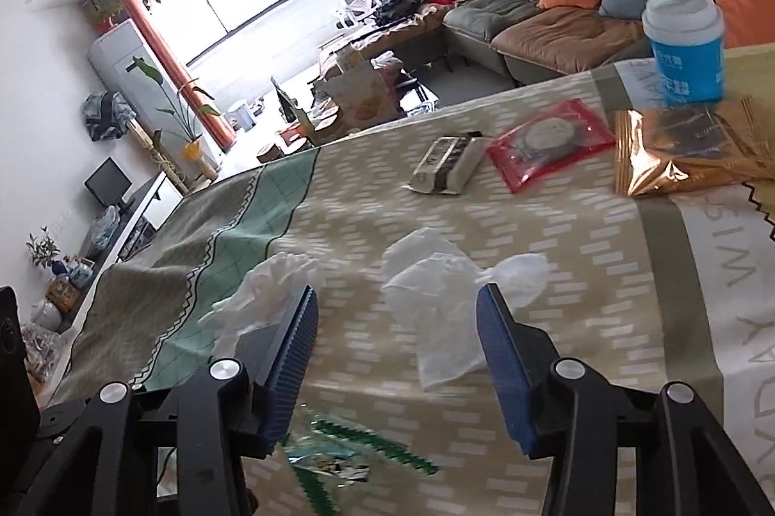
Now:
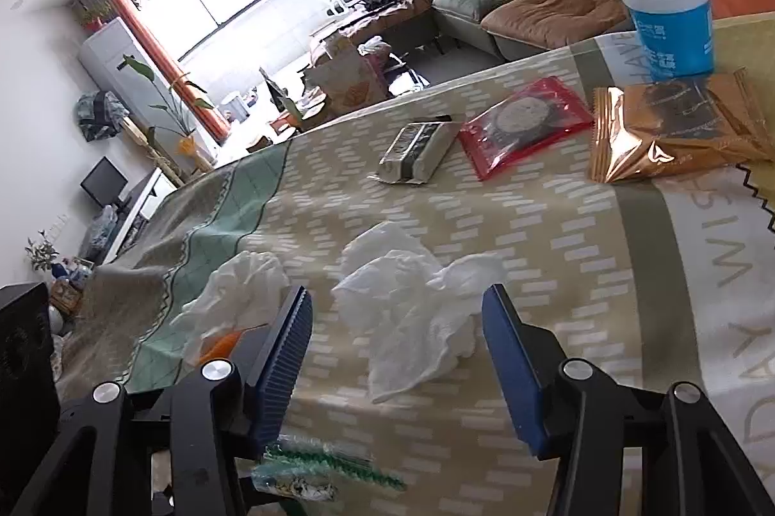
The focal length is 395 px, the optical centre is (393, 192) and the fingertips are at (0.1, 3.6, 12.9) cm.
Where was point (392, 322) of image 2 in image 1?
[439, 318]
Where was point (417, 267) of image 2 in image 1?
[464, 267]
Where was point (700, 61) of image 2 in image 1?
[711, 88]
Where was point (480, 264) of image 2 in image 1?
[524, 264]
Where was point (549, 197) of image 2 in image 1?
[578, 208]
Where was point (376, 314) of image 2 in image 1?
[423, 310]
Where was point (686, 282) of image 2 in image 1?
[699, 282]
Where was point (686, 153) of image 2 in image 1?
[699, 171]
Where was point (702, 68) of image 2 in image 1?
[713, 95]
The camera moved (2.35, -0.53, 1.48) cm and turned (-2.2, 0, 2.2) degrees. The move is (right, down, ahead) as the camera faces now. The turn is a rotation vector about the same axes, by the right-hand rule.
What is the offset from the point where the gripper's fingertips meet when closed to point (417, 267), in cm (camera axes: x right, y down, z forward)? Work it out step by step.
Match in image 1: (464, 267)
Lens distortion: small
Without the rotation = (464, 267) rotated by (2.2, 0, -2.2) degrees = (466, 249)
Shift in x = 466 - 417 = 49 px
Pixels from centre = 466 - 393 = 73 px
Depth = (focal length × move right - pixels from centre × move ahead) / shift = (395 × 2.35 - 73 × 1.48) / 49 = (928.25 - 108.04) / 49 = 820.21 / 49 = 16.7 cm
Right of the camera = (x - centre x) × depth / focal length = (417 - 393) × 16.7 / 395 = 1.0 cm
Down from the camera = (y - centre y) × depth / focal length = (267 - 192) × 16.7 / 395 = 3.2 cm
From the fingertips = (right, down, depth) - fingertips = (1.0, 3.2, 16.7) - (0.1, 3.6, 12.9) = (0.9, -0.4, 3.8) cm
Would closing now pinch that exact spot? no
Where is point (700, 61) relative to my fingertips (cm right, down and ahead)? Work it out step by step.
Match in image 1: (711, 88)
Lens distortion: too large to triangulate
Estimated depth ≈ 16.7 cm
Right of the camera ≈ 17.8 cm
Down from the camera ≈ -7.7 cm
From the fingertips = (right, down, depth) - fingertips = (17.8, -7.7, 16.7) - (0.1, 3.6, 12.9) = (17.7, -11.3, 3.8) cm
Would closing now pinch that exact spot? no
